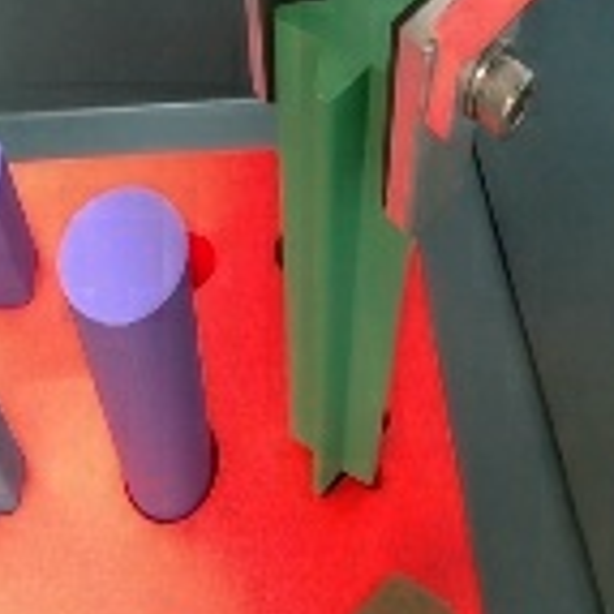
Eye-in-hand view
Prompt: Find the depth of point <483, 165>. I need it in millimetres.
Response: Looks like 385 millimetres.

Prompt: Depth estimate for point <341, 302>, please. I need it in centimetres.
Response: 18.1 centimetres or so.

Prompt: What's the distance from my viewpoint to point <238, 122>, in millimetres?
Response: Point <238, 122> sits about 393 millimetres away.

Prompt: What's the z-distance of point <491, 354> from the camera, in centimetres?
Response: The depth is 34.1 centimetres.

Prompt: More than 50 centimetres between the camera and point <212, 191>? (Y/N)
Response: N

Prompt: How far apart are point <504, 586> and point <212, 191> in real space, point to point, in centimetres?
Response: Looks like 18.5 centimetres.

